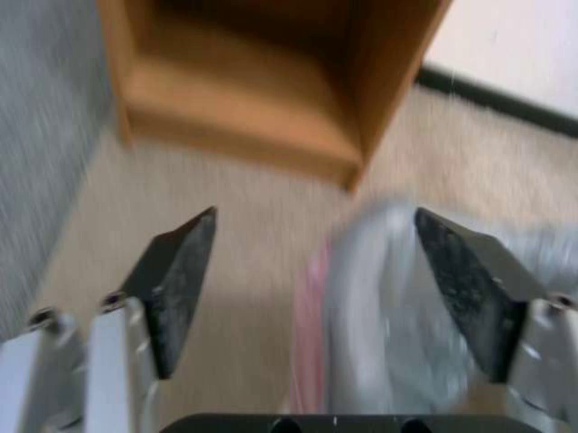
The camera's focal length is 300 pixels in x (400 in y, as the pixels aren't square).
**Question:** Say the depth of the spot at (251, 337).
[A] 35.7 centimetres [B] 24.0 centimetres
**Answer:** A

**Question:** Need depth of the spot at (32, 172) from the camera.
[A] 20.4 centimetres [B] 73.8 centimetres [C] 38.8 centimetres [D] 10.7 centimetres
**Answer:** C

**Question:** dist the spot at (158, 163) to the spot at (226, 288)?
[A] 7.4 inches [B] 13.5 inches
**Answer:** A

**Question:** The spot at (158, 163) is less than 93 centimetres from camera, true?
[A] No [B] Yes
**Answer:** B

